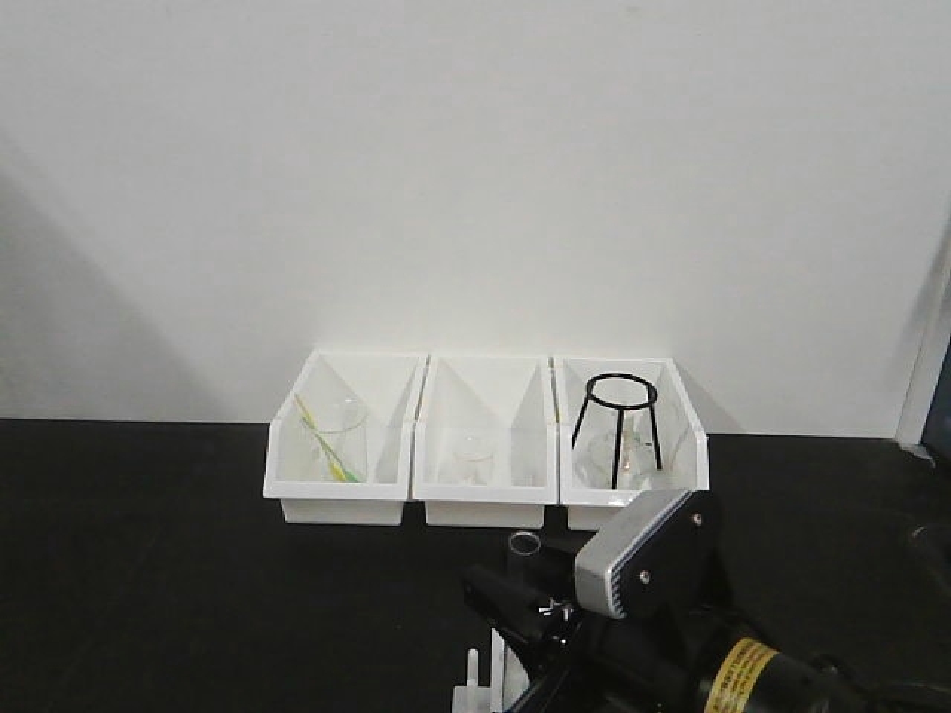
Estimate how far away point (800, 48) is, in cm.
79.7
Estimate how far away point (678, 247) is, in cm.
88.9
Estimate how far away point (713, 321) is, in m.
0.929
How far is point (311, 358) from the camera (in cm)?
96.1
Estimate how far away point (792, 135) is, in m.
0.835
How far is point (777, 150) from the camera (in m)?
0.847
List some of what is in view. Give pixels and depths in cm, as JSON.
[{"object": "black metal tripod stand", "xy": [639, 403], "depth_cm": 95.1}, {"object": "clear glass flask", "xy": [633, 471], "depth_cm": 88.2}, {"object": "small clear glass beaker", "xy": [474, 455], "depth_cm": 92.7}]
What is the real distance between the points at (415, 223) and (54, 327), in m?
0.504
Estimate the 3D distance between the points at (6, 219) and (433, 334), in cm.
54.4
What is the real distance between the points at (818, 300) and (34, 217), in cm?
97.7
